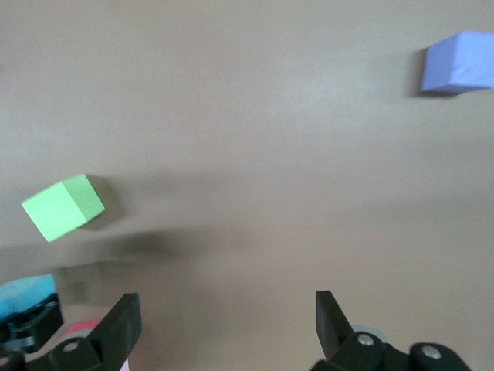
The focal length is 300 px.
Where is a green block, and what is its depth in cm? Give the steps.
Pixel: (62, 208)
Edges: (51, 185), (75, 228)
Size in pixels = sqrt((75 - 51)^2 + (228 - 185)^2) = 49 px
Physical size ≈ 6.0 cm
Depth = focal length * physical size / size in pixels = 300 * 6.0 / 49 = 36.7 cm
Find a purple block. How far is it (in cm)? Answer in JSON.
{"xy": [458, 67], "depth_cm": 35.6}
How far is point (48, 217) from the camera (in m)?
0.375
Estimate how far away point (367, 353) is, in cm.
9.7
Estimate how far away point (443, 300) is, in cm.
47.4
